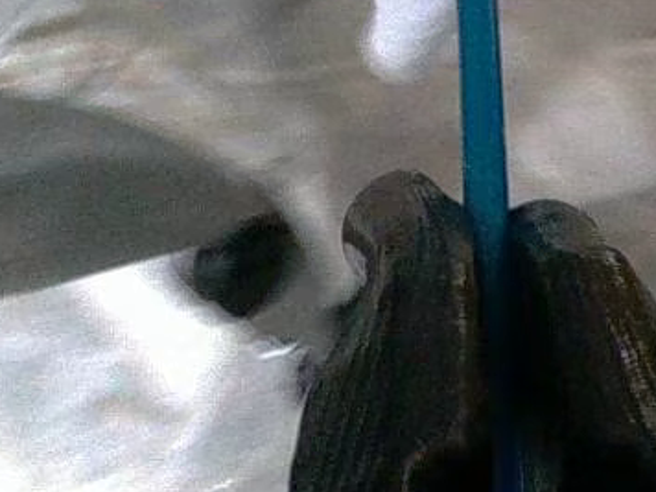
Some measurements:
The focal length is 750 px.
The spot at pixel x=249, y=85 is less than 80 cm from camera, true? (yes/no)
no
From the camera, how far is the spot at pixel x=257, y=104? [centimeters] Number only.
96.9
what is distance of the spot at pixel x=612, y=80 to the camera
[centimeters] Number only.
82.0
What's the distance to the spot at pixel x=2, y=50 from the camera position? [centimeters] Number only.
116.7
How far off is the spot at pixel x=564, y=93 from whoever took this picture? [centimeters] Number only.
83.5
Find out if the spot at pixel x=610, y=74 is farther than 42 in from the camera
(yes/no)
no
